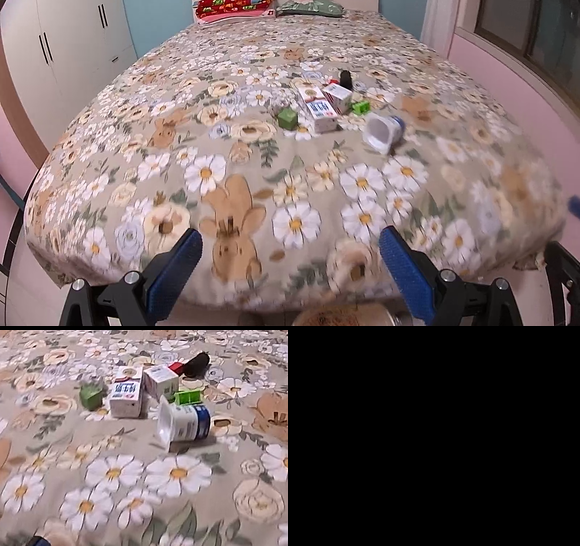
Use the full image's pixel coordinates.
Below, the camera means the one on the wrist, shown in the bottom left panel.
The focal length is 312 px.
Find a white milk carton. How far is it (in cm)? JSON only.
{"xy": [127, 391], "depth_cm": 51.7}
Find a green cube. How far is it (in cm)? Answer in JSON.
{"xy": [92, 395], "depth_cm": 52.3}
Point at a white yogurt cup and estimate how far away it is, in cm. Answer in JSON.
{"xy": [181, 423], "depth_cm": 42.0}
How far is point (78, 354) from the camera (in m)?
0.720
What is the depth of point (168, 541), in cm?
32.7
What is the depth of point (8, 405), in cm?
52.6
